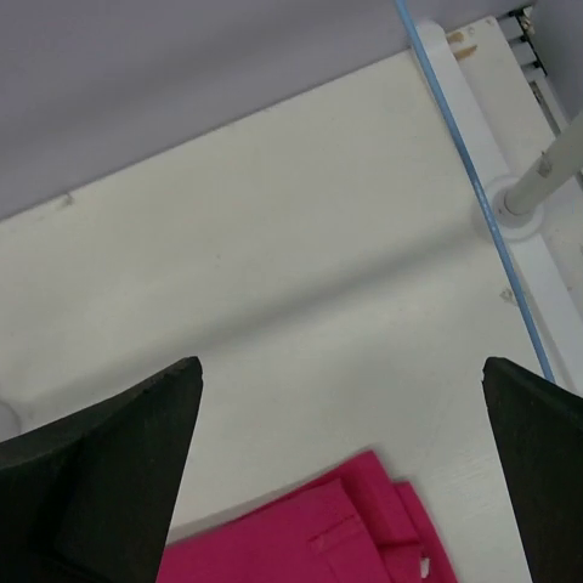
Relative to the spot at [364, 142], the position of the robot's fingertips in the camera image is lower.
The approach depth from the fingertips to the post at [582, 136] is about 0.146 m.
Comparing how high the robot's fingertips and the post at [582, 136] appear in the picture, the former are lower.
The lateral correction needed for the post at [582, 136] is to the right.
